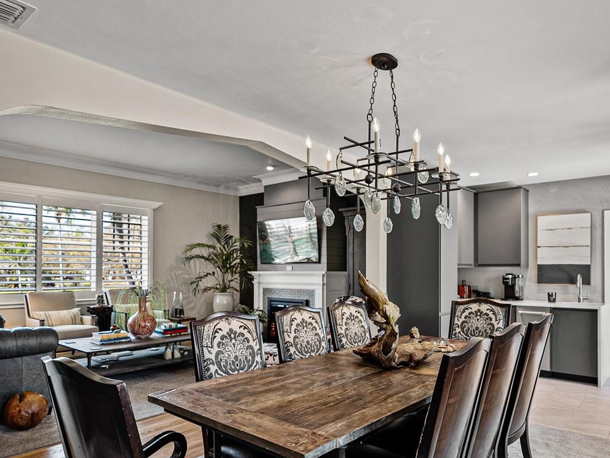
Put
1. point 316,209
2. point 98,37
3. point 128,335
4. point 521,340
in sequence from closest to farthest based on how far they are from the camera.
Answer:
1. point 521,340
2. point 98,37
3. point 128,335
4. point 316,209

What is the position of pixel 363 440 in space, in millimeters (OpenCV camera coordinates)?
(295, 1068, 2252)

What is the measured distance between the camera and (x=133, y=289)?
5548 millimetres

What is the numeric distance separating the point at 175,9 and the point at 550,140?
3.48 metres

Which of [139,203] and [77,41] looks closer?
[77,41]

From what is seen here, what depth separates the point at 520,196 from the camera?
244 inches

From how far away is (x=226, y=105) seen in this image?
345cm

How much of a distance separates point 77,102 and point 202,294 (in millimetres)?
5426

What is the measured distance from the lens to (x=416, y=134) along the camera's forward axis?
2291mm

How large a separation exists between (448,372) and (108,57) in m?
2.43

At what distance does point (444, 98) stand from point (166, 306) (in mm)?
5428

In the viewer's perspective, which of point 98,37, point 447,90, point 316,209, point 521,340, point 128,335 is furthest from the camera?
point 316,209

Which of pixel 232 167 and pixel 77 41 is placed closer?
pixel 77 41

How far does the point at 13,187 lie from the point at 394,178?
5176mm

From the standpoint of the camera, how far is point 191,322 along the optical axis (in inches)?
93.8

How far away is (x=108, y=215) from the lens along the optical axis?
22.1ft

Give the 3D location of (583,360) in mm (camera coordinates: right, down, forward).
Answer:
(3103, 1479, 5071)

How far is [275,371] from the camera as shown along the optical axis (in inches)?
93.2

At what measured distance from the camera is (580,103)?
3.38 m

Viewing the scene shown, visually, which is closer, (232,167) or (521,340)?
(521,340)

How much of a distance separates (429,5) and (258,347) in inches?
75.6

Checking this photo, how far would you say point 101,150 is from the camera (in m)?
5.85

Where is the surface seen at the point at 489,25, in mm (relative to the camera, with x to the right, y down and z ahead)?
(886, -958, 2366)
